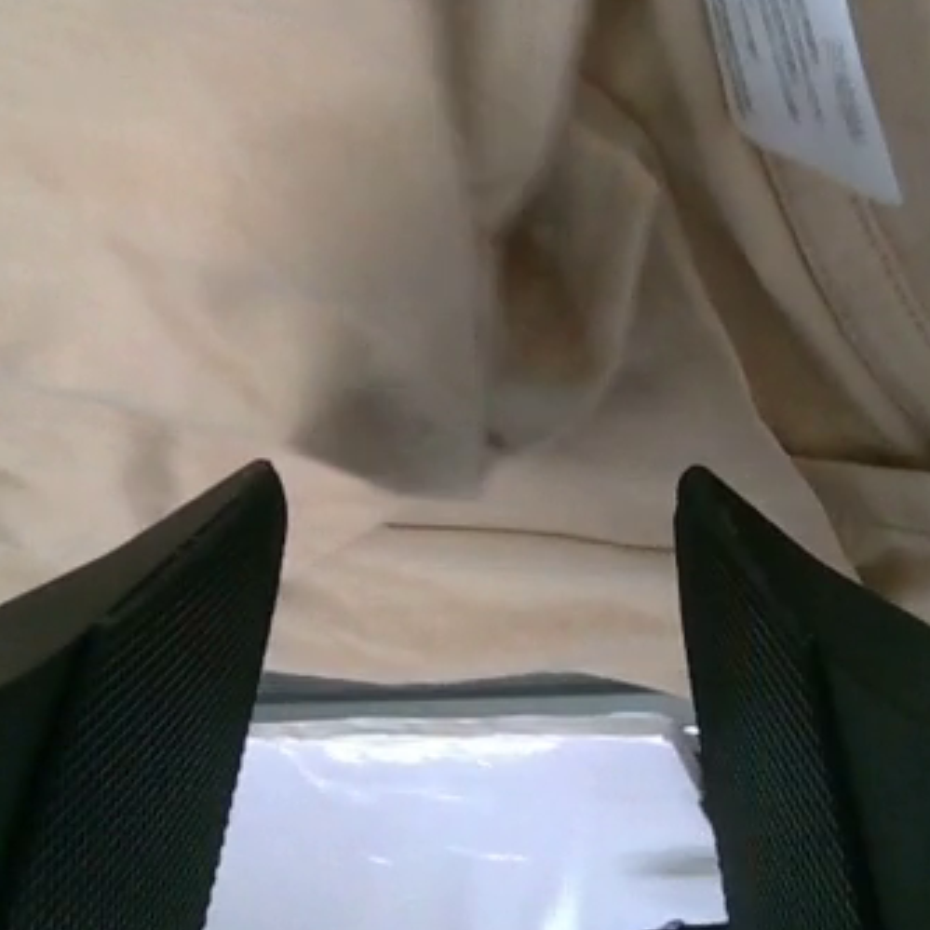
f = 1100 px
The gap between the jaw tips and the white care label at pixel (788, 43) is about 69 millimeters.
